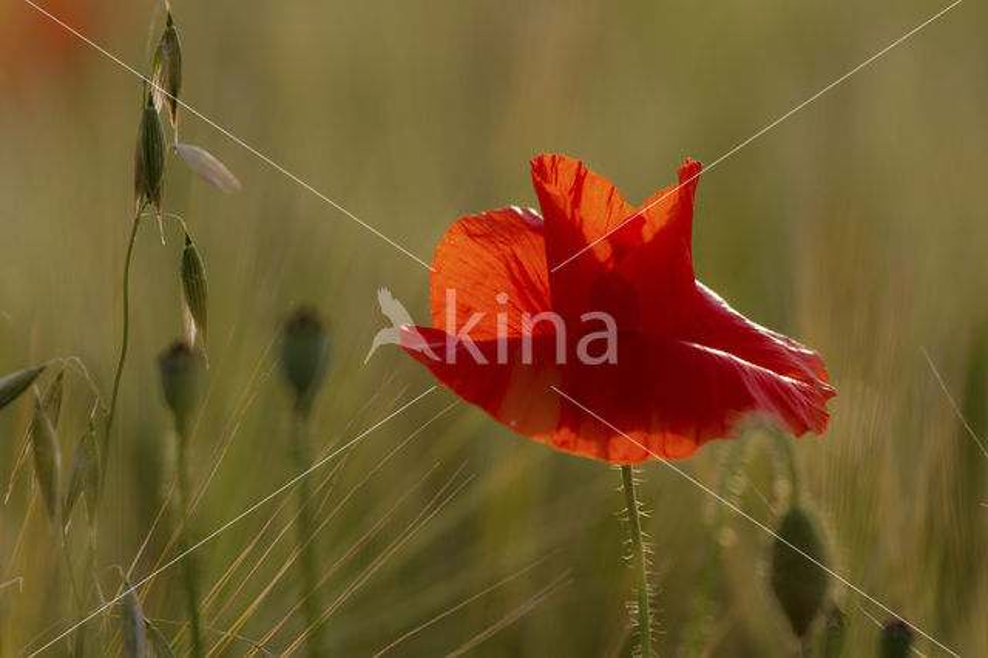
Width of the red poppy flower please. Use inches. 2.6 in
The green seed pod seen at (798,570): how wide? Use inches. 0.3 in
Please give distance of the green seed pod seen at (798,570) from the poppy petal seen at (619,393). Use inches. 1.7 in
